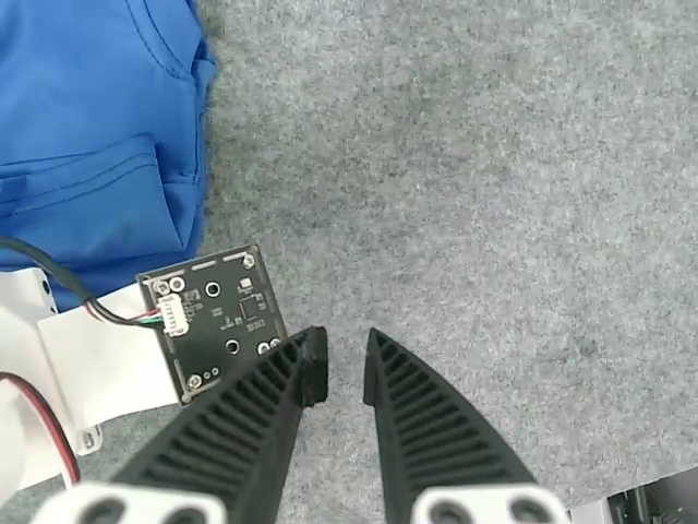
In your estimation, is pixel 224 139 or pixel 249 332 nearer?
pixel 249 332

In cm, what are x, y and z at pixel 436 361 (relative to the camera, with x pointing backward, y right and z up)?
(-30.2, 4.7, -6.1)

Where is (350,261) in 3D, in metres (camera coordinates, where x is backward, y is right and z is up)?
(-0.289, -0.006, 0.001)

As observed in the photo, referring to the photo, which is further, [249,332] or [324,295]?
[324,295]

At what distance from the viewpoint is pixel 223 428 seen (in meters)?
0.091

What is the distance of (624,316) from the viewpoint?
1.087 feet

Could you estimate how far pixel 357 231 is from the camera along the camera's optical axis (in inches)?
11.39

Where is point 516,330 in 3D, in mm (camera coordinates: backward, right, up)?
(-314, 100, -43)

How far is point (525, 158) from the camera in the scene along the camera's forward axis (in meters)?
0.312

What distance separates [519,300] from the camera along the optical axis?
1.030ft

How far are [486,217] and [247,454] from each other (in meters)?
0.250

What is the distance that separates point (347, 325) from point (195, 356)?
15.5 cm

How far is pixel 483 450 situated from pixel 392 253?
0.687ft

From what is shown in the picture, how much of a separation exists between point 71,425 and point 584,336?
0.964 feet

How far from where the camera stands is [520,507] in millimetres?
75

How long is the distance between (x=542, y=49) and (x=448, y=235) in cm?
13.3

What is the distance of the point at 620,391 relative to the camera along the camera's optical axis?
33.1cm

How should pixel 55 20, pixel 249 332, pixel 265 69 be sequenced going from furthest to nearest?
pixel 265 69
pixel 55 20
pixel 249 332

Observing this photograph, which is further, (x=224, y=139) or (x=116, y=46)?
(x=224, y=139)

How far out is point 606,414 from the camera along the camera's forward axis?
32.9 centimetres

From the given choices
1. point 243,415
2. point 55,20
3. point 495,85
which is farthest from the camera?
point 495,85

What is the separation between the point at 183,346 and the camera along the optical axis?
0.138 metres

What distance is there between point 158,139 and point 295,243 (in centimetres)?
8.9
